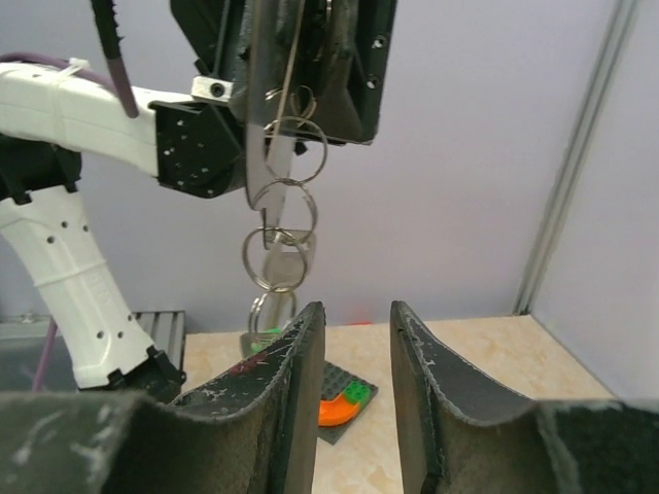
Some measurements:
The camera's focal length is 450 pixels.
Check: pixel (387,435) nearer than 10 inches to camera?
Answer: no
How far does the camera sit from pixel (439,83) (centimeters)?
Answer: Looks like 73.4 centimeters.
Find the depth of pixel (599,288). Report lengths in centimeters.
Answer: The depth is 79.4 centimeters.
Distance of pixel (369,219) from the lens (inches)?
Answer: The depth is 32.3 inches.
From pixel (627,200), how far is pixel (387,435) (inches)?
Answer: Close to 22.8 inches.
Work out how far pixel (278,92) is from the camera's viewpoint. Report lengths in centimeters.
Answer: That's 18.2 centimeters.
